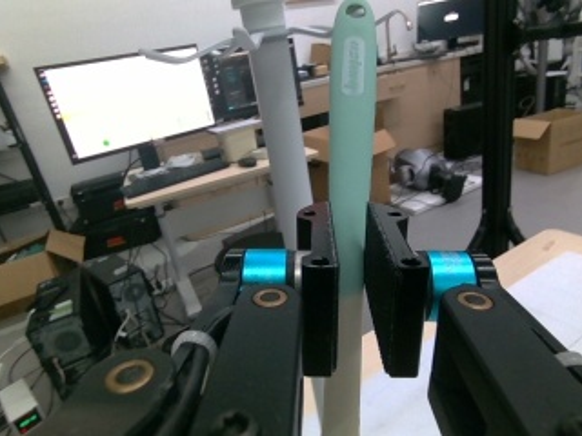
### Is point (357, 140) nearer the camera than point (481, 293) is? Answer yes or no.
no

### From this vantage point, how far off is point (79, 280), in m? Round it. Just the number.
1.6

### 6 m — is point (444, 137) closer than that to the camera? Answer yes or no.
yes

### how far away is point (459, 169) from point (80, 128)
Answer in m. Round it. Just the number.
2.5

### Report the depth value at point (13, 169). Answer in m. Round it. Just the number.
2.5

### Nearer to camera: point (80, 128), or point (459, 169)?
point (80, 128)

